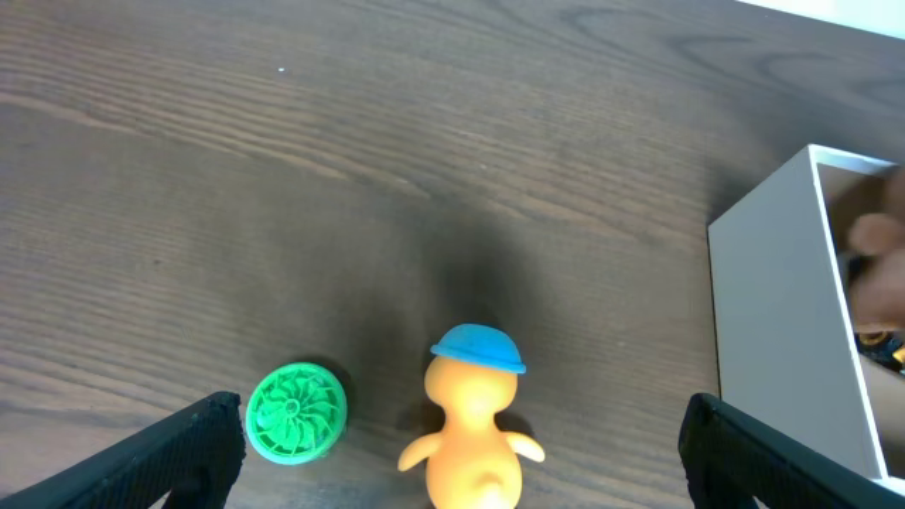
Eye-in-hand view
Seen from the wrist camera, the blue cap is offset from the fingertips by 1.3 centimeters to the right.
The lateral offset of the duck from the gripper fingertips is 0.8 centimeters to the right.
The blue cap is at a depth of 24.9 centimeters.
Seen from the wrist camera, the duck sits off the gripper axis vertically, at 11.6 centimeters down.
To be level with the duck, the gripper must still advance 9.1 centimeters.
